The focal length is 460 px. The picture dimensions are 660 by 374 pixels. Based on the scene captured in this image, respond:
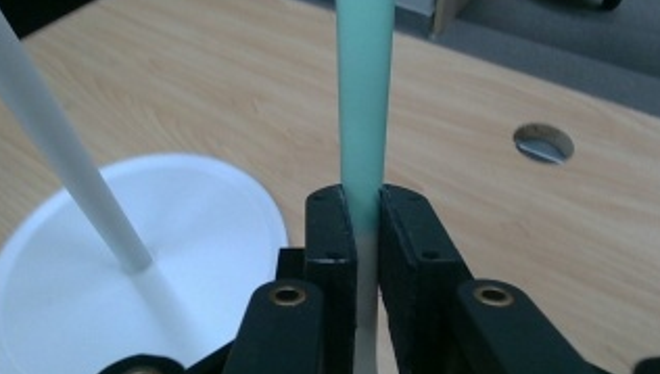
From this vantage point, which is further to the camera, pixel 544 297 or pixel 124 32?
pixel 124 32

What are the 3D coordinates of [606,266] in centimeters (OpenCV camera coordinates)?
(19.0, 5.5, 31.2)

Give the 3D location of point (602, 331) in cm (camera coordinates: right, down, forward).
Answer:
(17.0, 9.0, 28.3)

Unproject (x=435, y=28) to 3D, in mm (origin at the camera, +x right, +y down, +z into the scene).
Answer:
(348, -524, 1509)

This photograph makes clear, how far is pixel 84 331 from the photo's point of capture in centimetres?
28.0

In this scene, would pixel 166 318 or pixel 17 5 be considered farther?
pixel 17 5

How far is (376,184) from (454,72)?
1.289ft

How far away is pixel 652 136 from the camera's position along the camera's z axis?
1.288 feet

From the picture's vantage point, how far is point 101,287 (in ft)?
0.98

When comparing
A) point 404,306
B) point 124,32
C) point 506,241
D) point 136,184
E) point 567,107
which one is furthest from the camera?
point 124,32

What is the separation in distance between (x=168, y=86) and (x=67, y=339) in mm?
265

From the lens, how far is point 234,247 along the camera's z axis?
31.8 cm

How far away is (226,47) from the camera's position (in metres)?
0.50

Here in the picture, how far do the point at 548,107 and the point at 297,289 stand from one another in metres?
0.41

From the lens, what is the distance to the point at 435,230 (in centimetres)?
8.5

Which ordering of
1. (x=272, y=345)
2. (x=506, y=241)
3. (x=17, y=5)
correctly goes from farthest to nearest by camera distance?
(x=17, y=5), (x=506, y=241), (x=272, y=345)

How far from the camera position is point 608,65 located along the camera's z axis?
1385 mm

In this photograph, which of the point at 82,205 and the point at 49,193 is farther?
the point at 49,193

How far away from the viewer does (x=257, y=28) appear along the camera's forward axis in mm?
521

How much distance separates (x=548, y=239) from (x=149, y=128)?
0.35 meters

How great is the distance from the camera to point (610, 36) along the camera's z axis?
1483mm

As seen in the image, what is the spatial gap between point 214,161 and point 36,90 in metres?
0.18

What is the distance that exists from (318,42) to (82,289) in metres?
0.34
